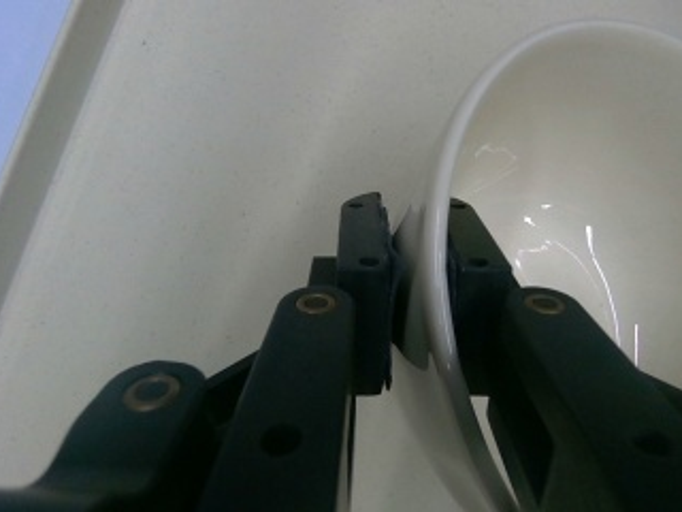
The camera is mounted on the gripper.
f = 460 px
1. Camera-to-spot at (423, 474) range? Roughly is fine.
15 cm
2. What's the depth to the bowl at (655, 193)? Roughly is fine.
12 cm
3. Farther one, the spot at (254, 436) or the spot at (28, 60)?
the spot at (28, 60)
